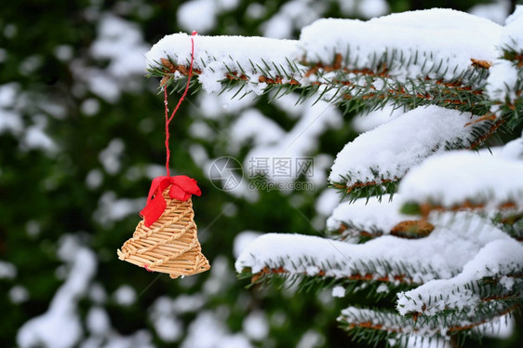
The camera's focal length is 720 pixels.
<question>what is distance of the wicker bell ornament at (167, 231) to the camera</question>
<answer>The depth is 52 centimetres.</answer>
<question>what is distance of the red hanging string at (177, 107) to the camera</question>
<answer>The depth is 49 centimetres.</answer>
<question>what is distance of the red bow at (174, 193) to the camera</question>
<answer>The depth is 52 centimetres.</answer>
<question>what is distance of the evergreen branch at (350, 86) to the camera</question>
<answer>The depth is 40 centimetres.</answer>
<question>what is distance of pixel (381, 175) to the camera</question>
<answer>The depth is 43 centimetres.</answer>
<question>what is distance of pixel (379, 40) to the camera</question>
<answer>The depth is 37 centimetres.</answer>
